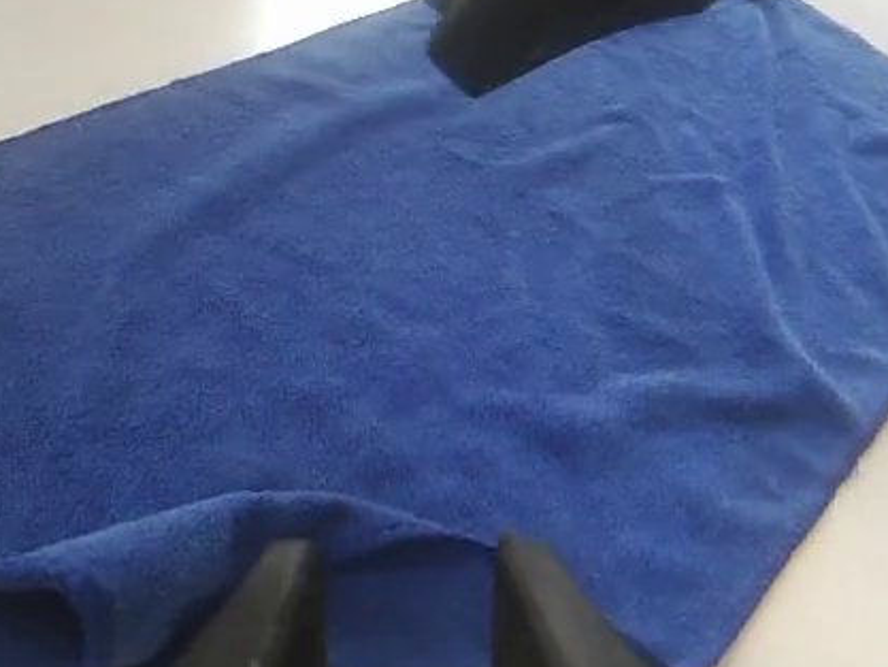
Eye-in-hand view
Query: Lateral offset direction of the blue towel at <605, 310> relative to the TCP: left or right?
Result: right
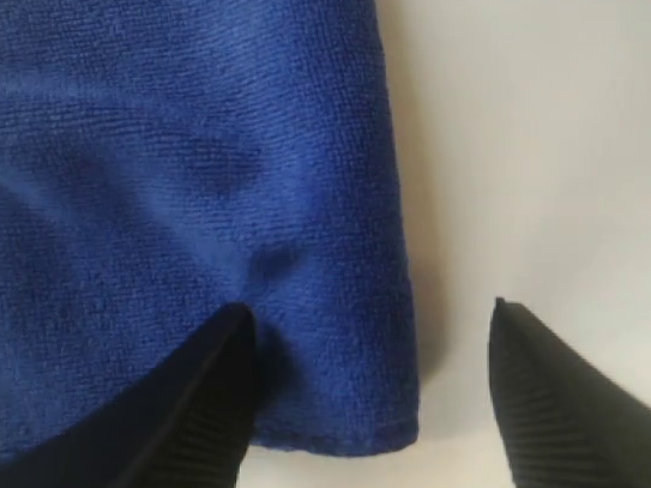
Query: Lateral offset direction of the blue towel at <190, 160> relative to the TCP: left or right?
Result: left
